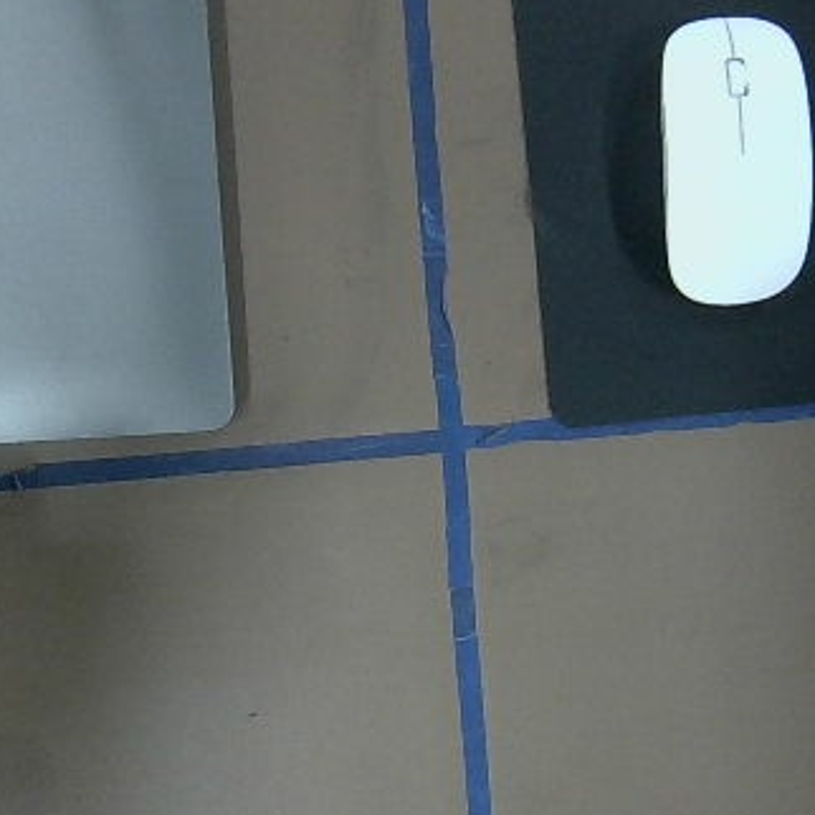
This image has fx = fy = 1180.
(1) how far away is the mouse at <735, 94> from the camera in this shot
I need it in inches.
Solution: 18.1 in
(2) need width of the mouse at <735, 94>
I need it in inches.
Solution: 2.3 in
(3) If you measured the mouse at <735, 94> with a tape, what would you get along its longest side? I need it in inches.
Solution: 4.4 in
